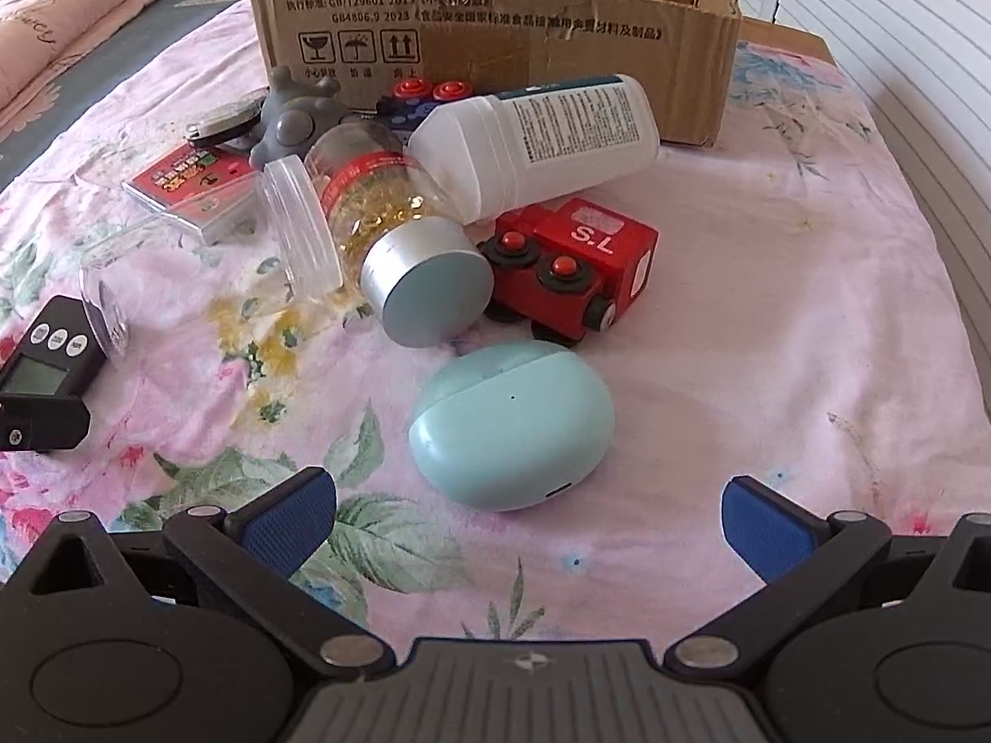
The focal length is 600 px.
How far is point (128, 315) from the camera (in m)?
0.213
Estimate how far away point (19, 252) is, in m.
0.241
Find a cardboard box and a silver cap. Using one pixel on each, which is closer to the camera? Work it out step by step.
Cardboard box: at (499, 5), depth: about 25.1 cm
Silver cap: at (428, 281), depth: about 18.0 cm
Compare the depths: 18.0 < 25.1
Closer: silver cap
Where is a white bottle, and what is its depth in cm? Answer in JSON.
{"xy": [526, 147], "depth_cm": 20.1}
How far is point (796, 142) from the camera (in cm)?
30.7
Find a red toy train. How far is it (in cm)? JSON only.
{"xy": [571, 267], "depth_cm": 19.0}
